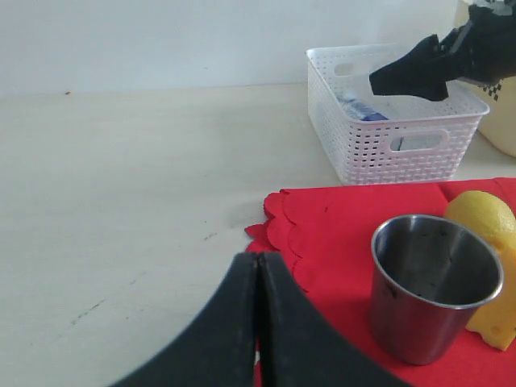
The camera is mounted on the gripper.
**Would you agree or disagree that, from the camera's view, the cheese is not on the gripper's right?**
Disagree.

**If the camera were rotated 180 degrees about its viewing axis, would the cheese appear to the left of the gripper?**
Yes.

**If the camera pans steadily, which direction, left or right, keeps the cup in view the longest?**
Right.

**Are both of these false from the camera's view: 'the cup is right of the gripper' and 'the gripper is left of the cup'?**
No.

